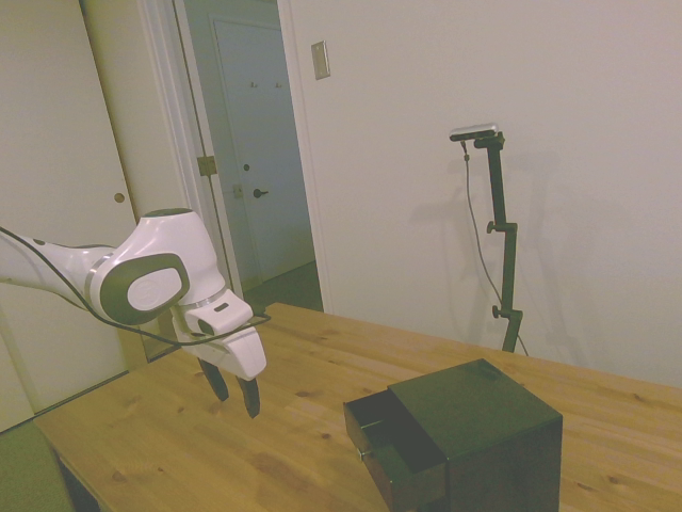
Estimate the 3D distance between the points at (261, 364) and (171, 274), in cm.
18.3
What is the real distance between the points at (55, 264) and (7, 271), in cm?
5.4
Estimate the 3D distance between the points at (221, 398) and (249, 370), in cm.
17.6
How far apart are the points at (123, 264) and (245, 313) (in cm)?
17.3
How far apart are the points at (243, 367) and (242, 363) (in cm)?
0.7
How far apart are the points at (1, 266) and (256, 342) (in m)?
0.32
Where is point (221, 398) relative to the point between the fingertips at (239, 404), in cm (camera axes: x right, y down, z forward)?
-3.6, -0.4, 1.9
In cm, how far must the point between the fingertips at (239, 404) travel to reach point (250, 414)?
4.9
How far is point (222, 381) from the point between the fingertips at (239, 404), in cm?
5.2
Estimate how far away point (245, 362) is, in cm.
58.9
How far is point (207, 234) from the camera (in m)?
0.60
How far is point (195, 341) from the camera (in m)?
0.67
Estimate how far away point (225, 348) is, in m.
0.61
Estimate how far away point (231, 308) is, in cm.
59.9
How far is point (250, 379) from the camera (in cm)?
64.7
